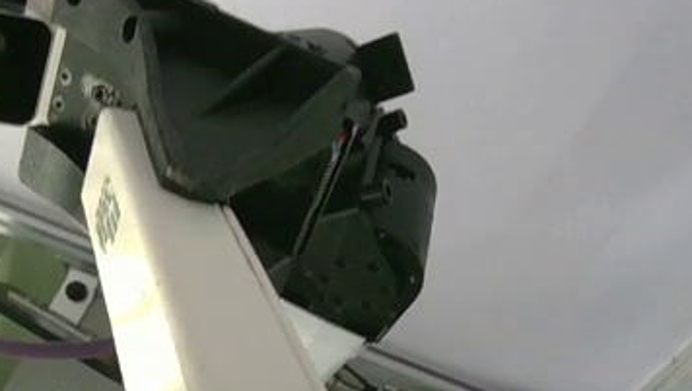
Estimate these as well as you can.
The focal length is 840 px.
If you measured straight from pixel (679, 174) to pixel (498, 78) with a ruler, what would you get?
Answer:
6.7 inches
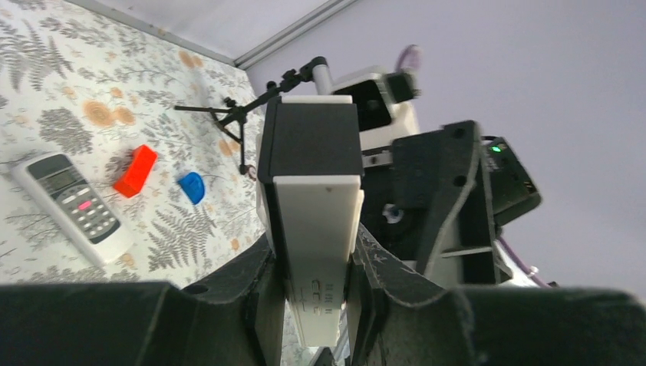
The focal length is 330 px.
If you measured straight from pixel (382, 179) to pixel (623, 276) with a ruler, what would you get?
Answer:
32.2 inches
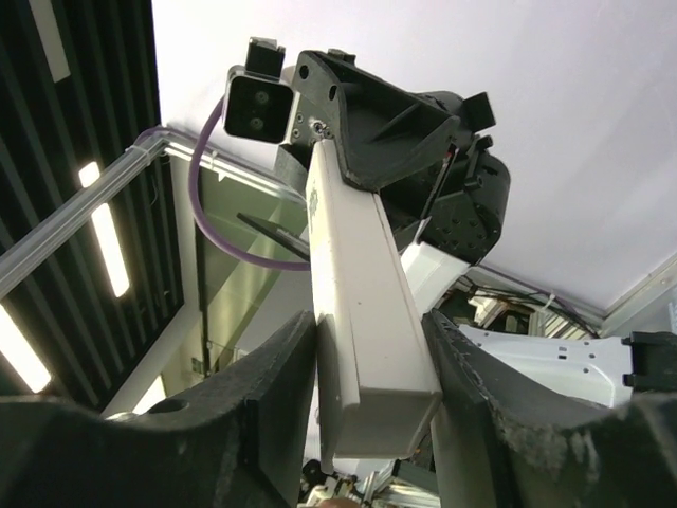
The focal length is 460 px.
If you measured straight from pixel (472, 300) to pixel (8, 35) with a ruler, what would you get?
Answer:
83.4 inches
